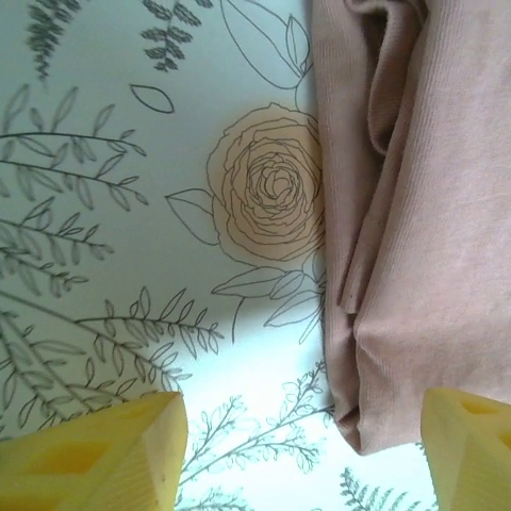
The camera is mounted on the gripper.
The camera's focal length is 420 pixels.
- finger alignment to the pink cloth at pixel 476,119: Right 4 centimetres; up 6 centimetres
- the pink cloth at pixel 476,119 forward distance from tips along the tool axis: 3 centimetres
